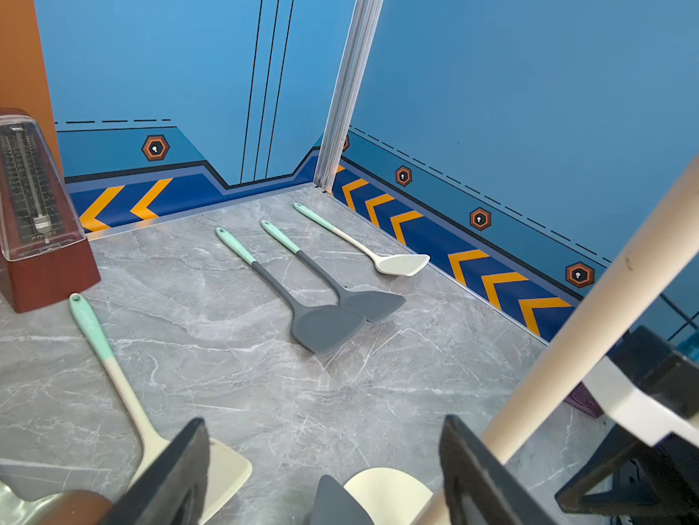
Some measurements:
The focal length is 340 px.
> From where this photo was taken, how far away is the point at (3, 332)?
Its depth is about 0.346 meters.
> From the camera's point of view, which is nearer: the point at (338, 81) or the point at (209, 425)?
The point at (209, 425) is the nearer one.
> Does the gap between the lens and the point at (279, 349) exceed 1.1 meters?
no
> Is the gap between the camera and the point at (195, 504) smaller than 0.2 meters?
yes
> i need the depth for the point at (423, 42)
Maybe 0.695 meters.
